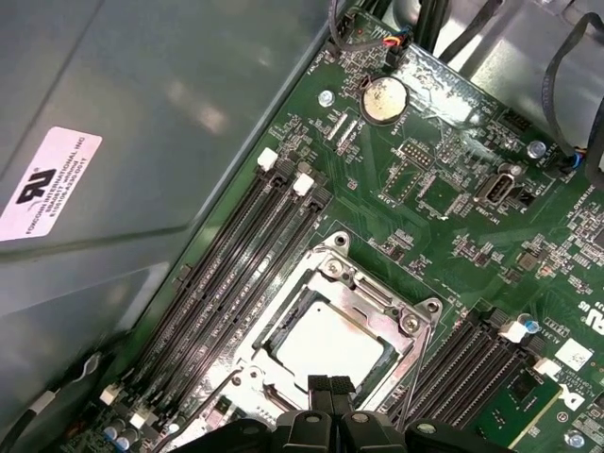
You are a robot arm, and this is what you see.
depth at the cpu cover located at (373, 295) ... 18.1cm.
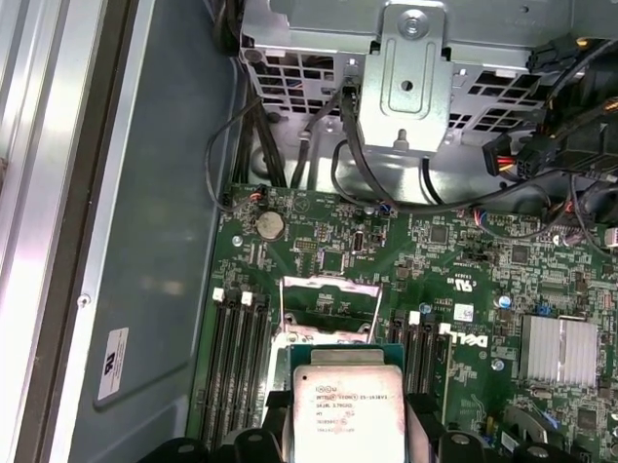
depth at the green motherboard located at (466, 291) ... 27.3cm.
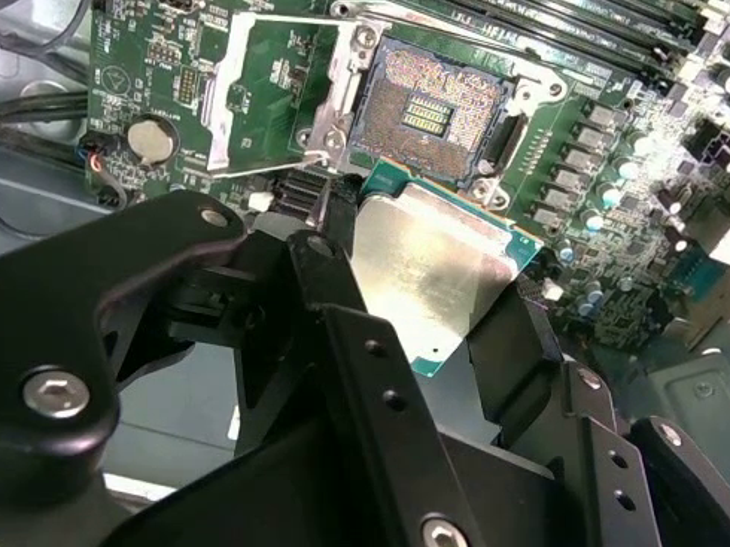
depth at the chip located at (440, 266) ... 14.6cm.
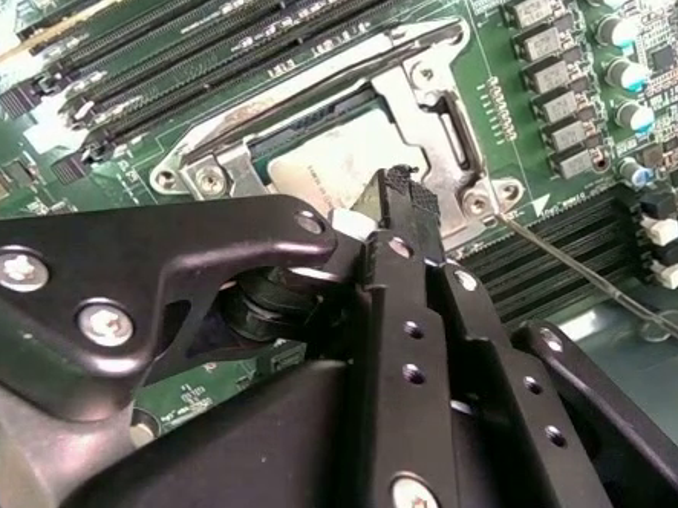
depth at the point at (589, 57) ... 18.1cm.
